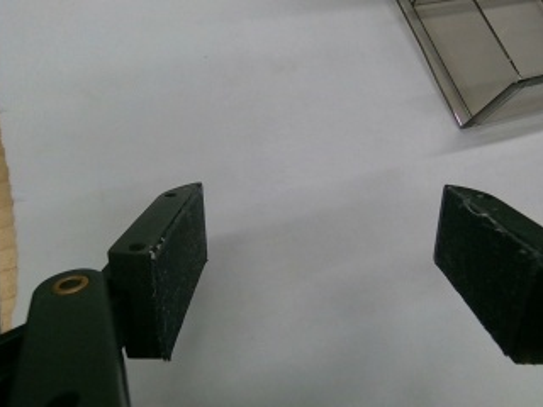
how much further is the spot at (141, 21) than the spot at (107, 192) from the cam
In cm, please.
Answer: 2.8
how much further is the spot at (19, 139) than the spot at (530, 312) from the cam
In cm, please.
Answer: 6.6
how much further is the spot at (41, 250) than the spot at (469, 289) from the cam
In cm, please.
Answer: 3.6
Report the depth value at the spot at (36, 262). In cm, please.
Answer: 11.8
